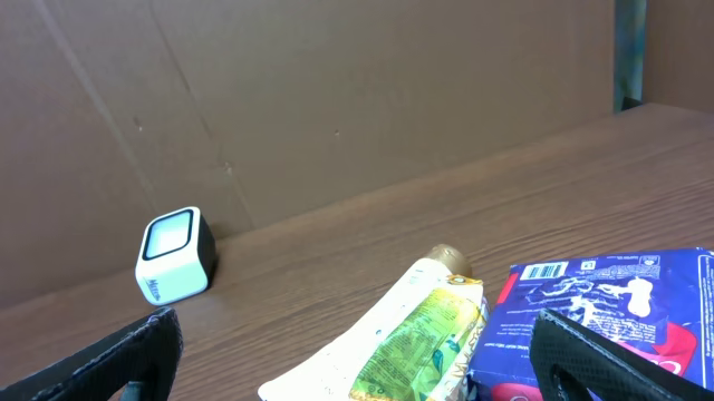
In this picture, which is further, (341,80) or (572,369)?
(341,80)

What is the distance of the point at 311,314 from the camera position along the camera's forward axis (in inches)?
15.59

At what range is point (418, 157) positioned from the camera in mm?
629

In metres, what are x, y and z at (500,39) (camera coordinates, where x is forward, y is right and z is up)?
(0.561, 0.229, 0.249)

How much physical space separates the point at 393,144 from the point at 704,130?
0.427 m

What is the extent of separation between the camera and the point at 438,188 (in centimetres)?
57.2

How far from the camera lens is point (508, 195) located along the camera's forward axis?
0.492 metres

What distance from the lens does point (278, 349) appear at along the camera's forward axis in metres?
0.364

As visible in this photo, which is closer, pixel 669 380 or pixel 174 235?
pixel 669 380

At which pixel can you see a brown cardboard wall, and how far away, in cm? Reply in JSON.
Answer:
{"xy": [334, 100], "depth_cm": 57.8}

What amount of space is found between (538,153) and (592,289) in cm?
41.3

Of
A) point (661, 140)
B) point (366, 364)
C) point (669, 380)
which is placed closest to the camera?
point (669, 380)

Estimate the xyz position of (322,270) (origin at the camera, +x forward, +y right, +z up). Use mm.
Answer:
(466, -40, -92)

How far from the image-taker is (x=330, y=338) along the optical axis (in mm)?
356

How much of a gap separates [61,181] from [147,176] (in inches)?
5.55

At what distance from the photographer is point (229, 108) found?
0.571 meters

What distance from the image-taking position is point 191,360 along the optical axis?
0.388m

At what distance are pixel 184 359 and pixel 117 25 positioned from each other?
46.6 cm
